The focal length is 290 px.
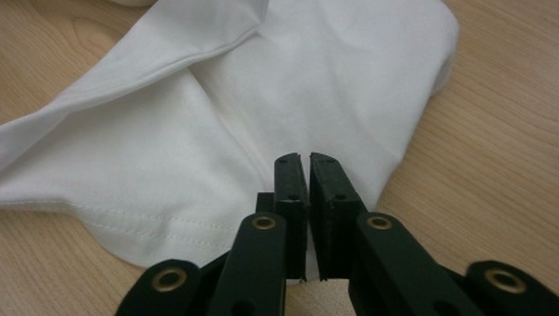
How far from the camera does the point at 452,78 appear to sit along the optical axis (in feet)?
0.569

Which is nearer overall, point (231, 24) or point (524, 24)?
point (231, 24)

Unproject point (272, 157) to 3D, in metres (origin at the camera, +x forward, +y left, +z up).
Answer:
(0.115, 0.003, 0.000)

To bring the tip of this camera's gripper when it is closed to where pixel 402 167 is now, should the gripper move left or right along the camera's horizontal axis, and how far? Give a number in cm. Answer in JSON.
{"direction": "right", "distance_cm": 5.2}

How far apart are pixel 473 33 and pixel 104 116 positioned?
0.231 m

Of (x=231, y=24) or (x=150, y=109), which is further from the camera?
(x=231, y=24)

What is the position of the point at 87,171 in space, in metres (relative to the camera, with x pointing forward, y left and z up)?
(0.105, 0.071, -0.005)

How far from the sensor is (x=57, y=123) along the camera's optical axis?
109mm

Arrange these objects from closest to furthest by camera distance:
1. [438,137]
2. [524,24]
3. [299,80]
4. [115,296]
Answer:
[115,296]
[299,80]
[438,137]
[524,24]

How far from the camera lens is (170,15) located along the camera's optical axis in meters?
0.139

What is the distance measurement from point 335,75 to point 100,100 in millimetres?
98

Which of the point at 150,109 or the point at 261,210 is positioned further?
the point at 150,109

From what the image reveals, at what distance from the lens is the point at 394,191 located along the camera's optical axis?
0.430 feet

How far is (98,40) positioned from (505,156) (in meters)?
0.240

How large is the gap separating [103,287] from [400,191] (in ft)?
0.427

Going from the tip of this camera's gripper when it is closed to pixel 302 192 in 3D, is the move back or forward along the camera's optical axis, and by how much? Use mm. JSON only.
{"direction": "back", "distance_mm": 34}

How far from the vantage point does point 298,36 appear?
150 mm

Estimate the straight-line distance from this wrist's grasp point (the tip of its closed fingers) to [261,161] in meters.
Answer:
0.017

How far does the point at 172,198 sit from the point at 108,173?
0.089 feet

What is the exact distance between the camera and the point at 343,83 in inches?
5.15

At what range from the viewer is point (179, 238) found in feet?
0.311

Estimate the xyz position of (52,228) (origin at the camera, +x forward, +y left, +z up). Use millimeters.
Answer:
(114, 91, -29)

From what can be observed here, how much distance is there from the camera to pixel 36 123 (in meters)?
0.106

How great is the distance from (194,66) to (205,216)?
0.076 meters

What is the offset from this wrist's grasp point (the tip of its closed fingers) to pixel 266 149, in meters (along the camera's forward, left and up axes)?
(0.004, 0.014, 0.010)

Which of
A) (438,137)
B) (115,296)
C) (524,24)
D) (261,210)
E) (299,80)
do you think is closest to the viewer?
(261,210)

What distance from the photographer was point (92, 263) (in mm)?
112
